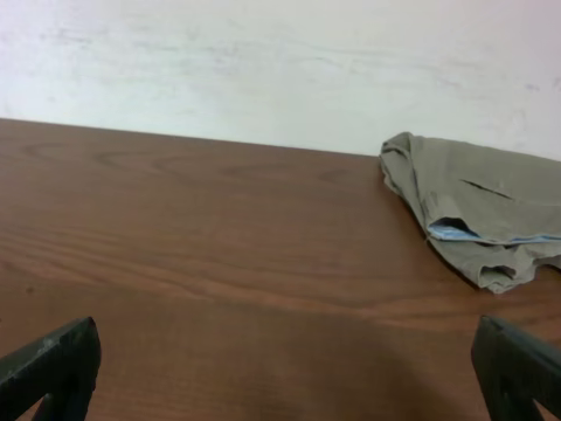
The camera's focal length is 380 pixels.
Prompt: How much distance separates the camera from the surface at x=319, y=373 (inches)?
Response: 11.0 in, roughly.

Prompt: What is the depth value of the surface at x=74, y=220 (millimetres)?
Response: Close to 423 mm.

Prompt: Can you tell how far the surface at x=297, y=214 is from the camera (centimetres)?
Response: It's 45.5 cm away.

